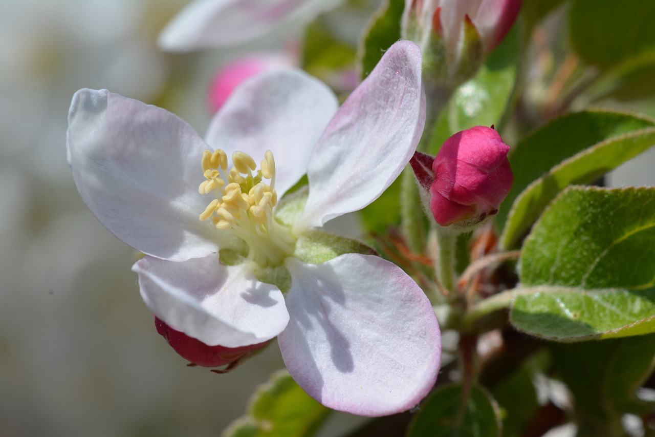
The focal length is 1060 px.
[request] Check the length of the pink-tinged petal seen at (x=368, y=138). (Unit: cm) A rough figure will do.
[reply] Roughly 2 cm.
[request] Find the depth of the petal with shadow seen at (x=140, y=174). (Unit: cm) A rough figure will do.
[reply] That's 10 cm.
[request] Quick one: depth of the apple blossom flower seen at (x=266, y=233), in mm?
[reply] Approximately 105 mm.
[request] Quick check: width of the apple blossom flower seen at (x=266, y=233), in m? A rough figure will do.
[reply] Around 0.04 m across.
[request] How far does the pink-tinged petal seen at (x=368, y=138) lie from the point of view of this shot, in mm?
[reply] Close to 100 mm.
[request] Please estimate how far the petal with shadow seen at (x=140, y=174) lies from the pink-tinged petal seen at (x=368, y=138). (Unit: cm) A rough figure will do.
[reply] roughly 2 cm
